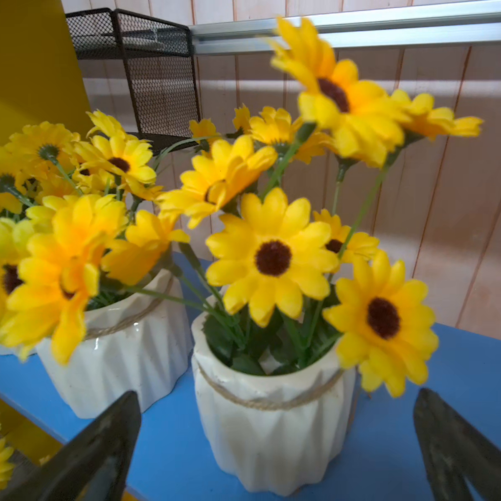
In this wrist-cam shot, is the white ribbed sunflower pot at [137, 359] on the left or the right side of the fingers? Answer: left
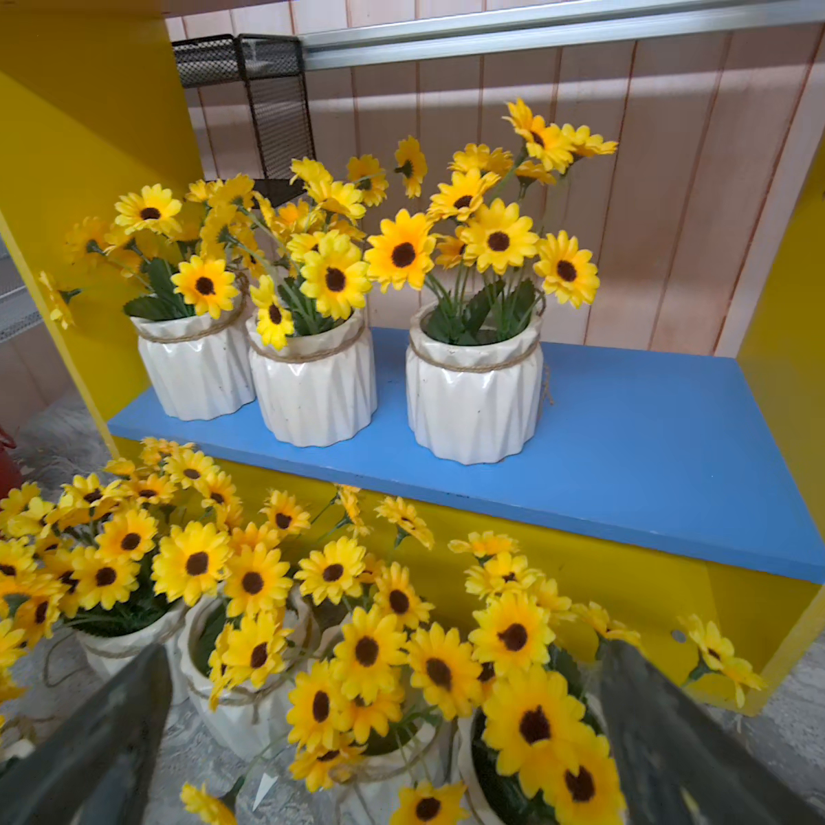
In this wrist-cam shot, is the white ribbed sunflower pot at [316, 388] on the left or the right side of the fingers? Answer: left
